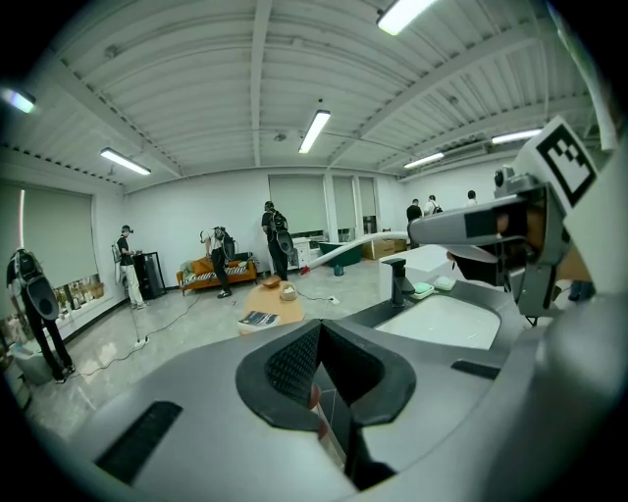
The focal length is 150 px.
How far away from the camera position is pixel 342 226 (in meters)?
4.19

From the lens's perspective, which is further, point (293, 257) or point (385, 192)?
point (385, 192)

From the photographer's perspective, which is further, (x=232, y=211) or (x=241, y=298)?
(x=232, y=211)

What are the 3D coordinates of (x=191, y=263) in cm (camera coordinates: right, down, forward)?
(-269.6, 29.9, 262.8)

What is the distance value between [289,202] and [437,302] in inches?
143.06

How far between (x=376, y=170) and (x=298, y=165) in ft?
7.60

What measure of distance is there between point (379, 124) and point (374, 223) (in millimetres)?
3086

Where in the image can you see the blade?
[355,244]

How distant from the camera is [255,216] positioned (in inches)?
129.47

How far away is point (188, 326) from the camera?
147.9 cm

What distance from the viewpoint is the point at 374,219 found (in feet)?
14.96

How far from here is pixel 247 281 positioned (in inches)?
118.97

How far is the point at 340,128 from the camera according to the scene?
2.24 m

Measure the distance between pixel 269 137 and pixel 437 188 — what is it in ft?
14.96

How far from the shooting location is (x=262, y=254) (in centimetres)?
339.5

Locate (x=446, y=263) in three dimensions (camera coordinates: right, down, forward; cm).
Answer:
(146.8, 15.7, 135.6)

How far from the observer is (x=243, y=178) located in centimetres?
311.1

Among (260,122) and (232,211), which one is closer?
(260,122)
